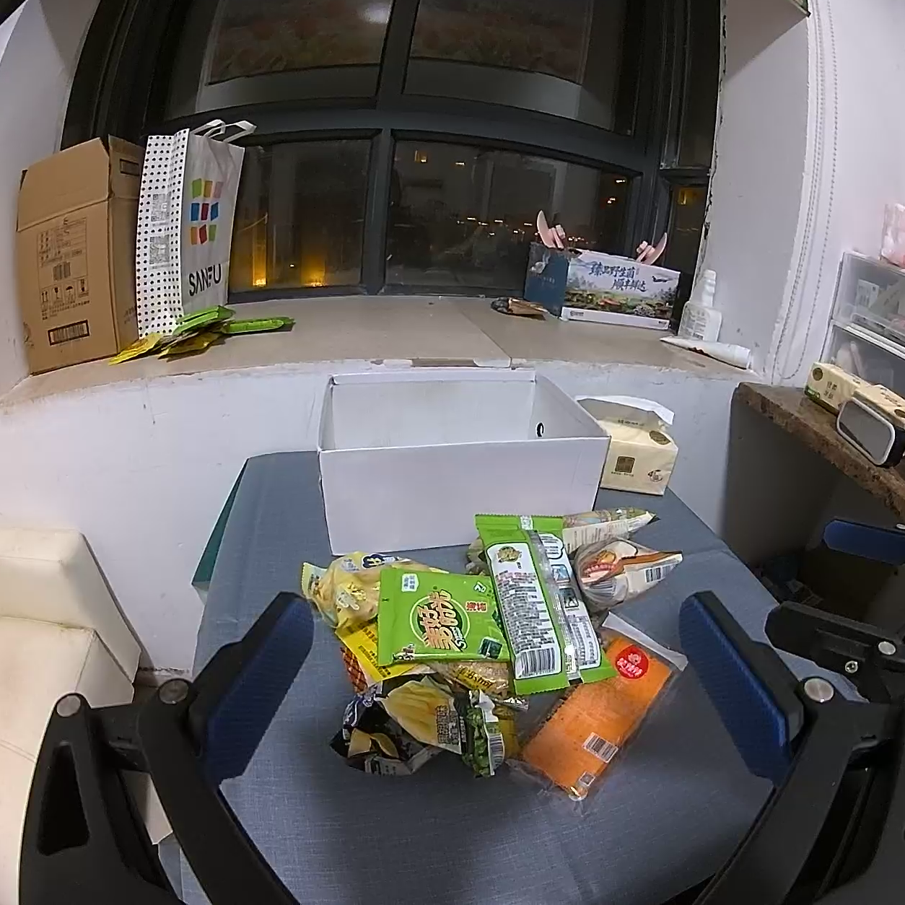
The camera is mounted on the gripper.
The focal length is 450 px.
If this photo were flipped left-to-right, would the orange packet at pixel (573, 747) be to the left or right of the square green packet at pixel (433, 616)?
left
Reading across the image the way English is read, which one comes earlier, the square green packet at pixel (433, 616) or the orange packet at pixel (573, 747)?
the square green packet
